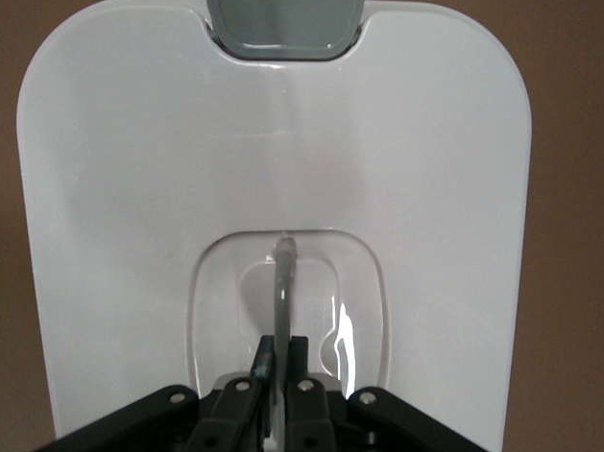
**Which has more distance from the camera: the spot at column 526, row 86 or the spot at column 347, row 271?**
The spot at column 526, row 86

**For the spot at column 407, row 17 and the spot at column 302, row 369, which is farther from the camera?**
The spot at column 407, row 17

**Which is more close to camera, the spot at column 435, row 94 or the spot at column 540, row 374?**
The spot at column 435, row 94

